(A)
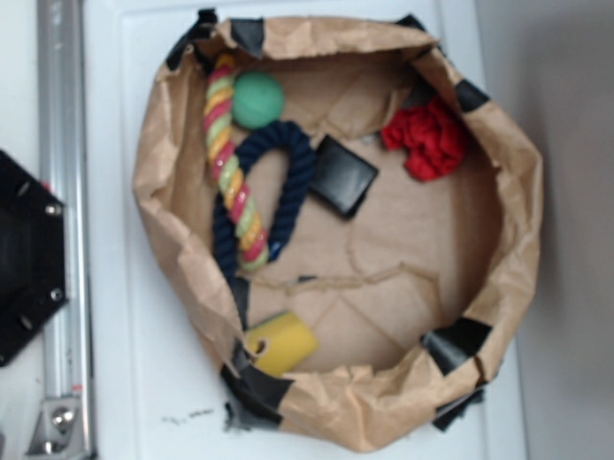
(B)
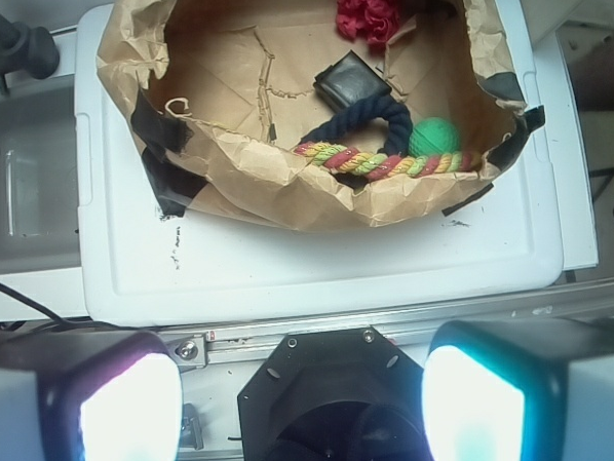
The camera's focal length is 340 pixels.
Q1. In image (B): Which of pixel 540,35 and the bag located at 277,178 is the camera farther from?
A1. pixel 540,35

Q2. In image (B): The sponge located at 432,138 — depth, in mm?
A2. 257

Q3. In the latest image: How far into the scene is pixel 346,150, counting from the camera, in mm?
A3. 239

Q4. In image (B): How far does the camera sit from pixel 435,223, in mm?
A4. 287

